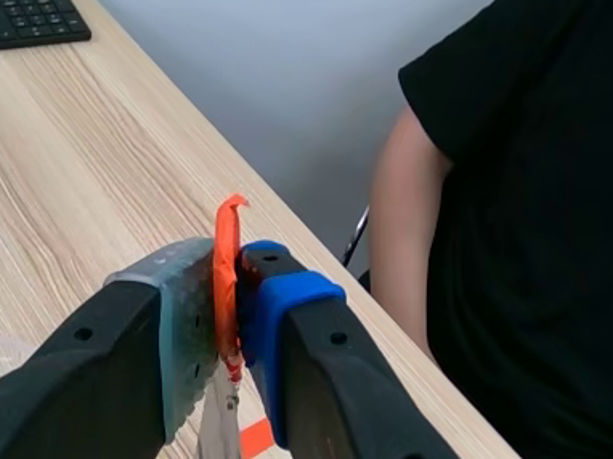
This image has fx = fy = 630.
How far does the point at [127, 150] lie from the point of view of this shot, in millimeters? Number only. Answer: 603
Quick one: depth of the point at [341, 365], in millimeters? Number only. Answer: 82
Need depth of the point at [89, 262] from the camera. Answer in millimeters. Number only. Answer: 499
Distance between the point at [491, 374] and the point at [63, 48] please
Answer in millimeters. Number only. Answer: 580
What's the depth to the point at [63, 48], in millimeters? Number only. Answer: 687
